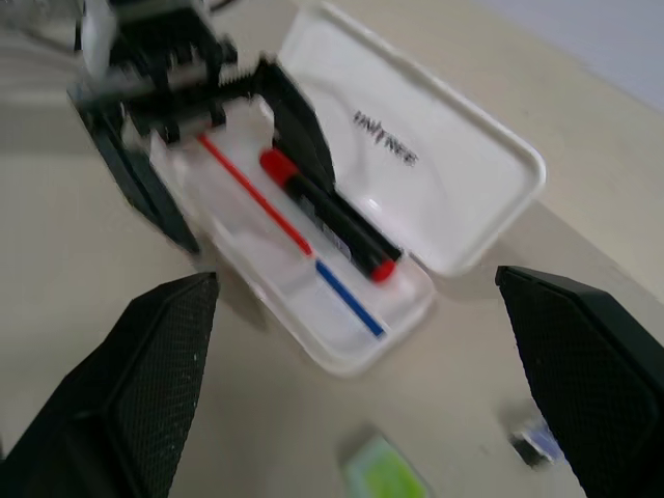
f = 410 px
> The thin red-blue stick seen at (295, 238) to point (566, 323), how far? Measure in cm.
approximately 19.6 cm
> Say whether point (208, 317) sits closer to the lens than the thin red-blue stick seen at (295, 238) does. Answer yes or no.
yes
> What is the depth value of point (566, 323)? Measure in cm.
approximately 7.3 cm
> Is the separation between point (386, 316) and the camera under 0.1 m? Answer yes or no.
no
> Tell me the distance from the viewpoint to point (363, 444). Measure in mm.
approximately 193 mm
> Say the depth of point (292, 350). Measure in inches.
approximately 8.6 in
